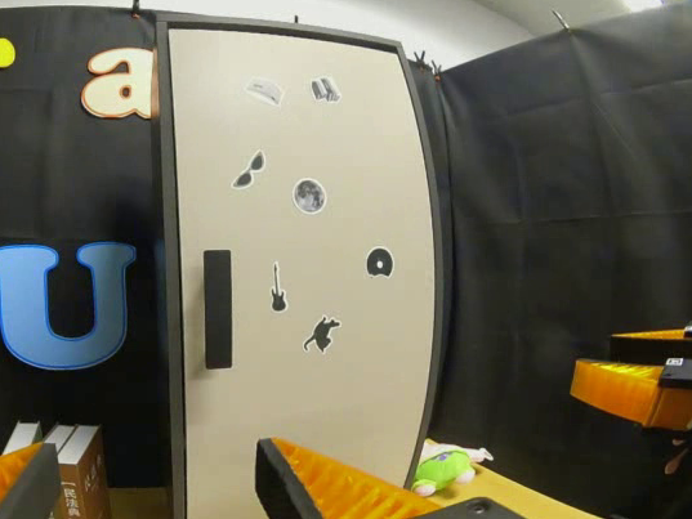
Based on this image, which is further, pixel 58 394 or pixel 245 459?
pixel 58 394

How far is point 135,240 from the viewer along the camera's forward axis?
796 mm

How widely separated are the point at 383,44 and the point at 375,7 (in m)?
0.91

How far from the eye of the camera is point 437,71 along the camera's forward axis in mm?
1455

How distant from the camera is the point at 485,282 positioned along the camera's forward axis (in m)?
1.44

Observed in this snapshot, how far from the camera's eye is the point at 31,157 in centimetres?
65.4

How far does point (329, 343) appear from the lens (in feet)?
1.79

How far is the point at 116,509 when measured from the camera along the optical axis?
2.013ft

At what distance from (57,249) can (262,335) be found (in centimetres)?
53.9

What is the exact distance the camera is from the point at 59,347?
68.5 centimetres

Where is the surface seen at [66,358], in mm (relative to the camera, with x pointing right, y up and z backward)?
(-567, -250, -693)

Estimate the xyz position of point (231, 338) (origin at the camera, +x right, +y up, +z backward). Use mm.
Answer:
(-129, -104, -455)

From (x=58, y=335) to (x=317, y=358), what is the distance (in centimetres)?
57.0

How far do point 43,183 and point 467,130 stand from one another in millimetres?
1398

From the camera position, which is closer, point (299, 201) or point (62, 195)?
point (299, 201)

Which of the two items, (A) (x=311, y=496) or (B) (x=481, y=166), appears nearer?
(A) (x=311, y=496)

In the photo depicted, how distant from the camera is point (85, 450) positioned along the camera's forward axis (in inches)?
18.14
